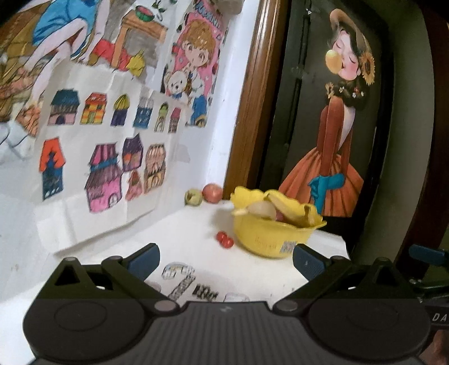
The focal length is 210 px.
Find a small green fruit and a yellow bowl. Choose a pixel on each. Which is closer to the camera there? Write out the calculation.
Small green fruit: at (194, 195), depth ≈ 60.6 cm
Yellow bowl: at (268, 238), depth ≈ 37.7 cm
Compare the depths: 37.7 < 60.6
Closer: yellow bowl
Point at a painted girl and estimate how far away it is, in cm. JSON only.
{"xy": [325, 179], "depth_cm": 99.3}
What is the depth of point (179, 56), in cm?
37.7
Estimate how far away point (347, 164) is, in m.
1.001
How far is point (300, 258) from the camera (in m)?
0.128
